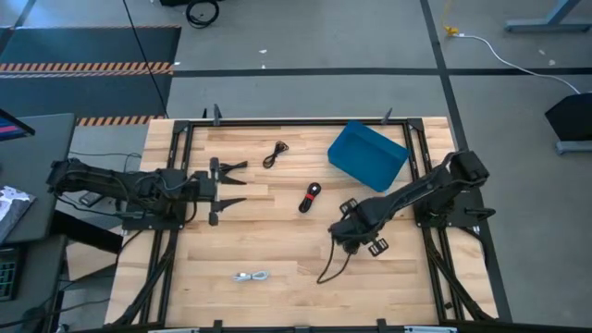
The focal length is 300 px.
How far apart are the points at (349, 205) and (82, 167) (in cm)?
73.0
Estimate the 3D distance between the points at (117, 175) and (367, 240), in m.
0.71
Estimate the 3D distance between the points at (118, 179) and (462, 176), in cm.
83.9
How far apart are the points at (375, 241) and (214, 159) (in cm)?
51.5
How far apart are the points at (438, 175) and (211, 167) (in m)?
0.56
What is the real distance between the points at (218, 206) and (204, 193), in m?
0.07
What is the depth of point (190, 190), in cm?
76.0
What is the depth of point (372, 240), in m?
0.87
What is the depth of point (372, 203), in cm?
71.9
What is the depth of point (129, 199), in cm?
86.6
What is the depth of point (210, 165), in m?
0.79
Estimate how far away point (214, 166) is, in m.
0.78
